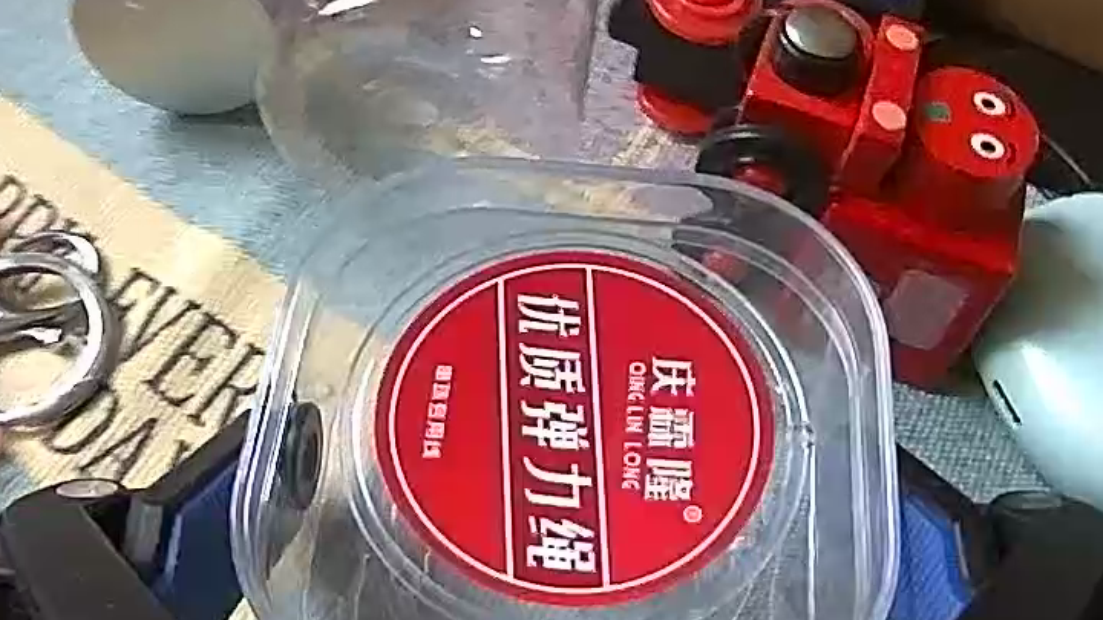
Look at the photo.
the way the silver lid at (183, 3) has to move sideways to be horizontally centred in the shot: right.
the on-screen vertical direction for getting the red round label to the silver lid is up
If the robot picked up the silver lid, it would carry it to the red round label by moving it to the right in the frame.
